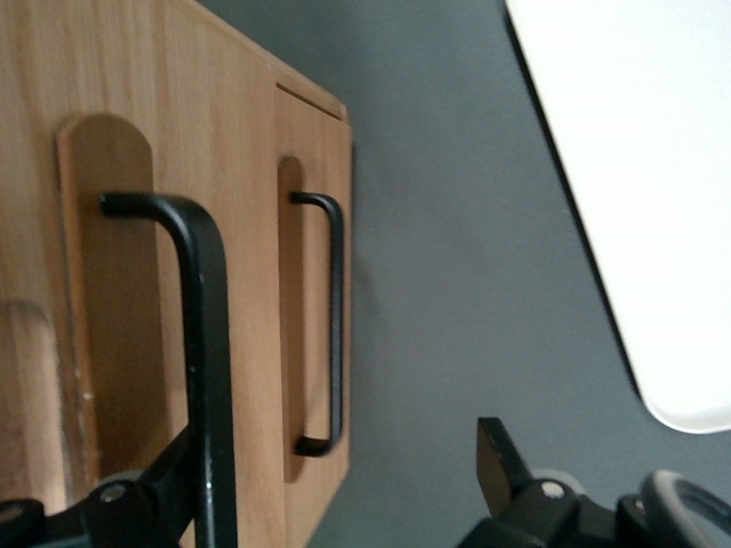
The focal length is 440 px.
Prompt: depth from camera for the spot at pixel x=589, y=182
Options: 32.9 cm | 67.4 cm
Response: 32.9 cm

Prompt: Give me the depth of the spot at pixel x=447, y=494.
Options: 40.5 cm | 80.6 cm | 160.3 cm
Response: 40.5 cm

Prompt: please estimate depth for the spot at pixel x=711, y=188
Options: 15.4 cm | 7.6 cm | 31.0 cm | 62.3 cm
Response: 31.0 cm

